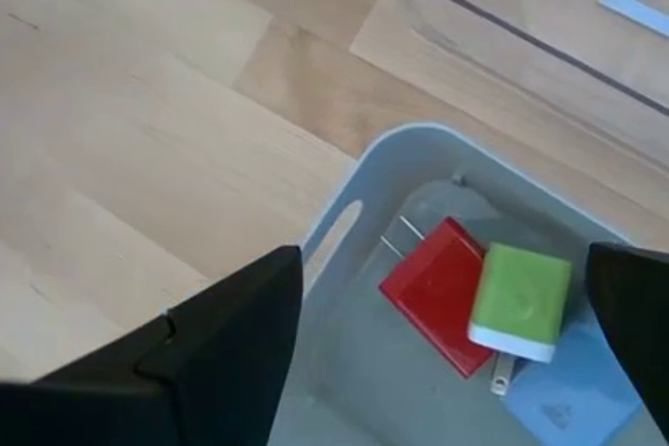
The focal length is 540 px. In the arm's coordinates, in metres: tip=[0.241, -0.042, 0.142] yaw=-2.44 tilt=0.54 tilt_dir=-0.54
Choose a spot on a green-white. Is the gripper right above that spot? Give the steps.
Green-white: at (518, 295)
Spot straight below the gripper: (477, 264)
Offset right in the picture ≈ 0.014 m
Offset up in the picture ≈ -0.011 m
Picture right, in the arm's axes = (cos(yaw), sin(yaw)) = (cos(-2.44), sin(-2.44)) = (-0.764, -0.645)
Picture up, in the arm's axes = (-sin(yaw), cos(yaw)) = (0.645, -0.764)
Move = offset right × picture right + offset up × picture up = 0.014 × (-0.764, -0.645) + (-0.011) × (0.645, -0.764) = (-0.018, -0.001) m
Goal = tip + move = (0.241, -0.042) + (-0.018, -0.001) = (0.223, -0.043) m
Distance to move = √((-0.018)² + (-0.001)²) = 0.018 m
Lined up (within 0.02 m)? 0.018 < 0.02, so yes
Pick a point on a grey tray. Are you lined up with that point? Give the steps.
Grey tray: at (368, 197)
Spot straight below the gripper: (477, 264)
Offset right in the picture ≈ -0.044 m
Offset up in the picture ≈ 0.027 m
Picture right, in the arm's axes = (cos(yaw), sin(yaw)) = (cos(-2.44), sin(-2.44)) = (-0.764, -0.645)
Picture up, in the arm's axes = (-sin(yaw), cos(yaw)) = (0.645, -0.764)
Move = offset right × picture right + offset up × picture up = -0.044 × (-0.764, -0.645) + 0.027 × (0.645, -0.764) = (0.051, 0.008) m
Goal = tip + move = (0.241, -0.042) + (0.051, 0.008) = (0.292, -0.034) m
Distance to move = √(0.051² + 0.008²) = 0.052 m
Lined up (within 0.02 m)? 0.052 ≥ 0.02, so no
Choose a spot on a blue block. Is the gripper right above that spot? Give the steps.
Blue block: at (569, 405)
Spot straight below the gripper: (477, 264)
Offset right in the picture ≈ 0.035 m
Offset up in the picture ≈ -0.056 m
Picture right, in the arm's axes = (cos(yaw), sin(yaw)) = (cos(-2.44), sin(-2.44)) = (-0.764, -0.645)
Picture up, in the arm's axes = (-sin(yaw), cos(yaw)) = (0.645, -0.764)
Move = offset right × picture right + offset up × picture up = 0.035 × (-0.764, -0.645) + (-0.056) × (0.645, -0.764) = (-0.063, 0.020) m
Goal = tip + move = (0.241, -0.042) + (-0.063, 0.020) = (0.178, -0.022) m
Distance to move = √((-0.063)² + 0.020²) = 0.066 m
Lined up (within 0.02 m)? 0.066 ≥ 0.02, so no
